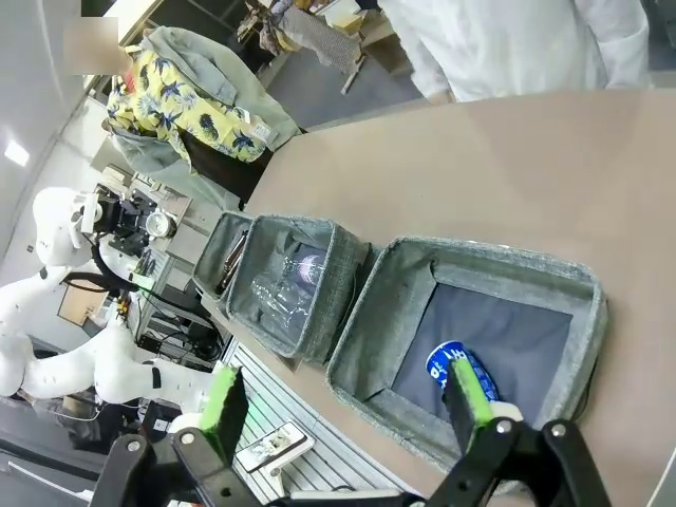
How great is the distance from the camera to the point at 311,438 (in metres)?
0.739

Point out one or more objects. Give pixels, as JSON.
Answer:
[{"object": "blue can", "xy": [445, 369]}]

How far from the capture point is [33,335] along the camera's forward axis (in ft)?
13.753

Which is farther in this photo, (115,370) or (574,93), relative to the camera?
(115,370)

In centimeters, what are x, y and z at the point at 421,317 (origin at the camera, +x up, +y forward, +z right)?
(-7.5, 50.1, 11.3)

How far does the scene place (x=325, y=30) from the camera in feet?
7.582

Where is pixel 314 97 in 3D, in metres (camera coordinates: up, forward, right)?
(1.642, 3.564, -0.238)

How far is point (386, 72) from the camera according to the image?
273.1 centimetres

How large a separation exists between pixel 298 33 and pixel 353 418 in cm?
248.5

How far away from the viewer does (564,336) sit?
0.346 meters

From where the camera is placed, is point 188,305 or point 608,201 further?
point 188,305

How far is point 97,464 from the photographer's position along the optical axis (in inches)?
121.62

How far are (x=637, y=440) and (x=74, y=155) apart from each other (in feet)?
20.508

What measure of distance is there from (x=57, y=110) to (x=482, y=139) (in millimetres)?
5425

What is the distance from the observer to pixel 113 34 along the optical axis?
0.935 metres

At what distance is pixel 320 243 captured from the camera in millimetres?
661

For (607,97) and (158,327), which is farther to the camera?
(158,327)

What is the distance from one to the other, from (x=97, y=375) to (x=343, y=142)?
85.4cm
